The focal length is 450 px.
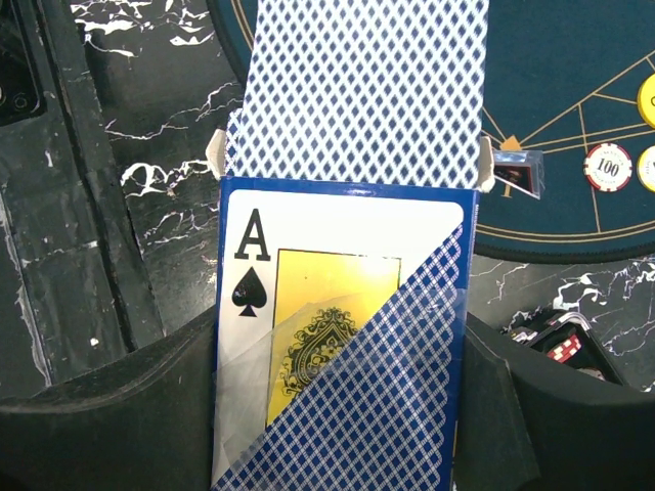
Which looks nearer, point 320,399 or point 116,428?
point 116,428

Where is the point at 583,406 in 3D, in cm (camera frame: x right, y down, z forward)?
(3.2, 2.0, 5.4)

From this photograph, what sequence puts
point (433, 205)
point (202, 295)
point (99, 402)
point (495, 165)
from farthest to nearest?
point (202, 295) → point (495, 165) → point (433, 205) → point (99, 402)

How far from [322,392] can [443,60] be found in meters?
0.088

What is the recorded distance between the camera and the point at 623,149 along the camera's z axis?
1.175 ft

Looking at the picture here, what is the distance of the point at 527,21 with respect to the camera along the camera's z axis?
36.4 cm

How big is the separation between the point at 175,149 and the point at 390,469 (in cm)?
31.9

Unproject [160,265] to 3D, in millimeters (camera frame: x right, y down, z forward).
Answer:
(-133, 16, 357)

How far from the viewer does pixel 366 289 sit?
0.109 metres

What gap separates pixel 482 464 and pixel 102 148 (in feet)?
1.211

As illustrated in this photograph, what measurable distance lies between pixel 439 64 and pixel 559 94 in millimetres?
309

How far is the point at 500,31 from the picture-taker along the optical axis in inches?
14.32

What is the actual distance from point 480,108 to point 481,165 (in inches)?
0.54

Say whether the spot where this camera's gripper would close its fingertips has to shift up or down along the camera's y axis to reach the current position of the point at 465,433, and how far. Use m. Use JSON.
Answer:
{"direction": "down", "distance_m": 0.024}

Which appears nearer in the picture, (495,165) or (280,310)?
(280,310)

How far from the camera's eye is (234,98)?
0.364m

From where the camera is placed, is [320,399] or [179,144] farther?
[179,144]

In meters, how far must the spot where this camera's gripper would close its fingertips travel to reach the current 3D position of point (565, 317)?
0.249

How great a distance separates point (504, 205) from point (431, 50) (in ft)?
0.888

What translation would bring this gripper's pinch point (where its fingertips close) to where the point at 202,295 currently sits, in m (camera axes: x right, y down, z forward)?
(-0.103, 0.019, 0.207)

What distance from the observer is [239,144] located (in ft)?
0.385

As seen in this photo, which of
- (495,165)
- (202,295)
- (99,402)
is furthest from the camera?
(202,295)

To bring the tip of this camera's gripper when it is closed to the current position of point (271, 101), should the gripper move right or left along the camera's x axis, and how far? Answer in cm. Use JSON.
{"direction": "left", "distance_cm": 1.8}

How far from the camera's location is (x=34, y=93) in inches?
14.21

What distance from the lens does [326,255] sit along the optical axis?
0.111m

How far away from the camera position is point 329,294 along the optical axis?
0.110 m

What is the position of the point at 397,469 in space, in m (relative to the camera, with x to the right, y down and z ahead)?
(0.017, 0.054, 0.106)
